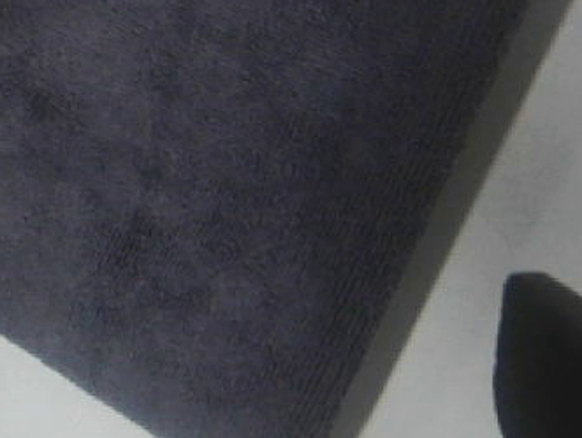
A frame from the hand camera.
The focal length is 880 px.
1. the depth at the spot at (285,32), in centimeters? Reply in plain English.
The camera sees the spot at (285,32) at a depth of 18 centimeters.
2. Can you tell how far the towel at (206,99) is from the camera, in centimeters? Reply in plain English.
Measured from the camera, the towel at (206,99) is 19 centimeters away.
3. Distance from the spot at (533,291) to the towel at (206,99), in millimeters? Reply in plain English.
Measured in 3D, the distance from the towel at (206,99) to the spot at (533,291) is 94 millimeters.
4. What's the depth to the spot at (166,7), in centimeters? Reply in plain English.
From the viewpoint of this photo, the spot at (166,7) is 19 centimeters away.
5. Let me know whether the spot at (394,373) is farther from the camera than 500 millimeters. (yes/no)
No.
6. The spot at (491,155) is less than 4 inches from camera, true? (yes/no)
No.
